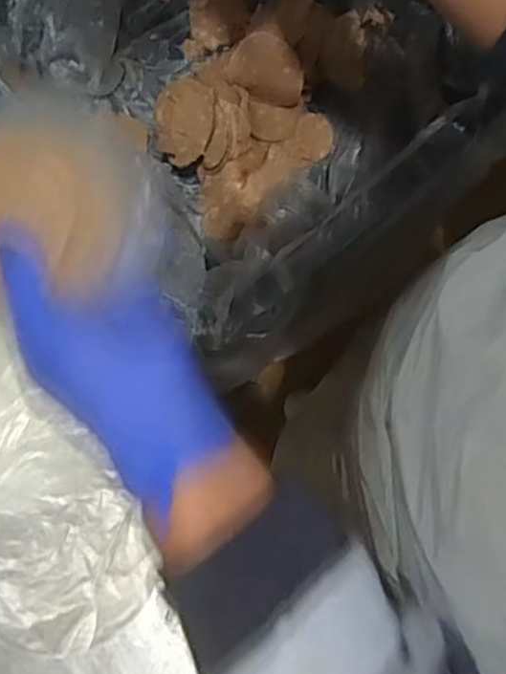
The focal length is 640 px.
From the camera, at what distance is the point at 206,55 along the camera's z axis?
0.677 metres

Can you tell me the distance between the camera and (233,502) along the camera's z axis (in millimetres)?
297

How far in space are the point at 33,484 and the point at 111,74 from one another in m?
0.446

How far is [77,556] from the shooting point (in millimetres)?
431

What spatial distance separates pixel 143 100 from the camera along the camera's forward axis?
2.211 ft

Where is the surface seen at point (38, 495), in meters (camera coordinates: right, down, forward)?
(-0.132, 0.091, 0.428)

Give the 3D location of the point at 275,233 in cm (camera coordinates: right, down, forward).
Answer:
(2.1, -9.7, 57.5)

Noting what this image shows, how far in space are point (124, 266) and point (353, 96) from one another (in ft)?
1.449

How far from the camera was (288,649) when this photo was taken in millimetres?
280

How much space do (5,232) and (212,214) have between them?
34.9 cm

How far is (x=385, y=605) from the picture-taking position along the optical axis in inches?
12.22

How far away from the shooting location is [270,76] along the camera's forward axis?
1.978 feet

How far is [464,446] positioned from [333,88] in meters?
0.514

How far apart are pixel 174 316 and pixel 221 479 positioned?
13.3 centimetres

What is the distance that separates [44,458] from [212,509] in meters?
0.174

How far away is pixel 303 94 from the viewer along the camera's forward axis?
65.6 cm

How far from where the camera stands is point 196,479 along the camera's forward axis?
29.4 centimetres

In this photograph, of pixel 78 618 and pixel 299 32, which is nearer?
pixel 78 618

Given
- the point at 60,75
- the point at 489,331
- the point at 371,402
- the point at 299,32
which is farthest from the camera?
the point at 60,75

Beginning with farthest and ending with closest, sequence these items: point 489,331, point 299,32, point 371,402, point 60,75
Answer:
point 60,75
point 299,32
point 371,402
point 489,331

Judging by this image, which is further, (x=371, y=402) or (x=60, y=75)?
(x=60, y=75)

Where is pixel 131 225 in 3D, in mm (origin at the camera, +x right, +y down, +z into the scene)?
(-61, -59, 322)
